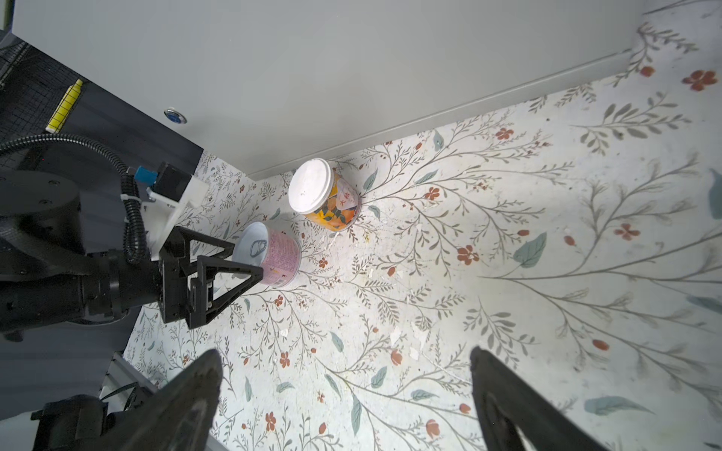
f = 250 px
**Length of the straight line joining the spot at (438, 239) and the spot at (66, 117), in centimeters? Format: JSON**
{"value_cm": 68.7}

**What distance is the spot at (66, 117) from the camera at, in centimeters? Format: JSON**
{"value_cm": 47.5}

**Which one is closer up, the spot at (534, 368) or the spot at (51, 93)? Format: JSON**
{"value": "spot at (534, 368)"}

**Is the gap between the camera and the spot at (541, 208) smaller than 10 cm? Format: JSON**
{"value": false}

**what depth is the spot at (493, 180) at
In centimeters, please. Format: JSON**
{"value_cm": 25.3}

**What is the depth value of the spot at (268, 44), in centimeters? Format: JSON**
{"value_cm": 24.6}

